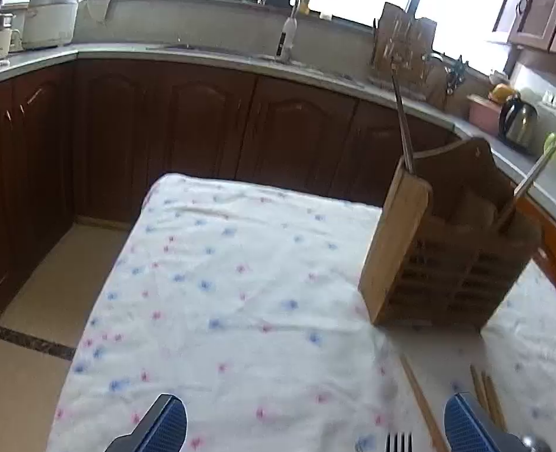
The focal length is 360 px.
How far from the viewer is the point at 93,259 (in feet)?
4.582

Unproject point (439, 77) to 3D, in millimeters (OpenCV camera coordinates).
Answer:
(733, -734, 1551)

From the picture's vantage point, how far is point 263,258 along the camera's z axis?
41.6cm

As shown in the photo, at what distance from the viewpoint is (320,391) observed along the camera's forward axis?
272 millimetres

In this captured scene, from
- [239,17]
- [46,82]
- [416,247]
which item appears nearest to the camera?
[416,247]

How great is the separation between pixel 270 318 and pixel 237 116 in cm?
107.6

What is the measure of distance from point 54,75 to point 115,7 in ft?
2.240

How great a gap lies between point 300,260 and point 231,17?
148.8cm

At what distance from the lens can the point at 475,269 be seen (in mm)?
335

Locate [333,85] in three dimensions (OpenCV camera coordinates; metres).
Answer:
(0.180, -0.489, 1.206)

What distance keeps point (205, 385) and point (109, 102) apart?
4.349ft

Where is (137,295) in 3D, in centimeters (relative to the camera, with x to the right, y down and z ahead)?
(-13.2, 6.0, 32.8)

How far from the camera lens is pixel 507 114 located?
1372 mm

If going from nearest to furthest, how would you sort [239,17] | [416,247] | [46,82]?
[416,247], [46,82], [239,17]

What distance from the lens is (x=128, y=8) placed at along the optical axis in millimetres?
1505

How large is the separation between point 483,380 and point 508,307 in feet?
0.611

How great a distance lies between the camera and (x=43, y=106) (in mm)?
1083

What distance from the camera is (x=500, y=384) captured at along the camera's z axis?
0.316m

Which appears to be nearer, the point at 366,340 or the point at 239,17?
the point at 366,340

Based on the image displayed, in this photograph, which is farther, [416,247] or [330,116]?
[330,116]

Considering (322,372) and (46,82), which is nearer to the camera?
(322,372)

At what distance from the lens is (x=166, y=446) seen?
8.6 cm

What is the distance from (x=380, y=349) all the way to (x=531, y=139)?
5.072ft
